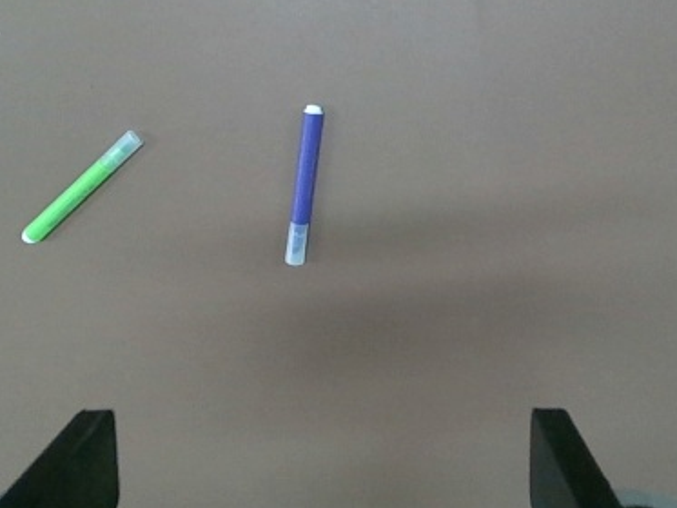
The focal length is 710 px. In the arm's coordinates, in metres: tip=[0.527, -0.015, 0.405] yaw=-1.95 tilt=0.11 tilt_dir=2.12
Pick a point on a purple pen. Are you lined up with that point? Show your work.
Purple pen: at (313, 115)
Where the gripper would land: (387, 151)
Error right in the picture: about -0.058 m
Error up in the picture: about 0.031 m
Picture right, in the arm's axes = (cos(yaw), sin(yaw)) = (cos(-1.95), sin(-1.95)) = (-0.370, -0.929)
Picture up, in the arm's axes = (-sin(yaw), cos(yaw)) = (0.929, -0.370)
Move = error right * picture right + error up * picture up = -0.058 * (-0.370, -0.929) + 0.031 * (0.929, -0.370) = (0.050, 0.042) m
Goal = tip + move = (0.527, -0.015) + (0.050, 0.042) = (0.577, 0.027) m
Distance to move = sqrt(0.050^2 + 0.042^2) = 0.065 m
Lined up (within 0.02 m)? 0.065 >= 0.02, so no
